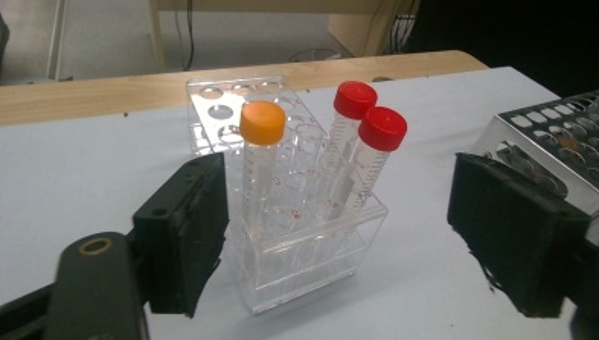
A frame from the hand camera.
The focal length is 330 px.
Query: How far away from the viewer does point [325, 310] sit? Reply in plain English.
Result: Estimated at 21.3 centimetres.
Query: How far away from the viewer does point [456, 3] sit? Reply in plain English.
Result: Close to 129.1 centimetres.
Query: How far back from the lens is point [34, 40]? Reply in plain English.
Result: The camera is 161.7 centimetres from point [34, 40].
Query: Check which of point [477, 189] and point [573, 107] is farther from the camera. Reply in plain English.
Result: Point [573, 107] is farther.
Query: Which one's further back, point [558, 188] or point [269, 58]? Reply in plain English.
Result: It's point [269, 58].
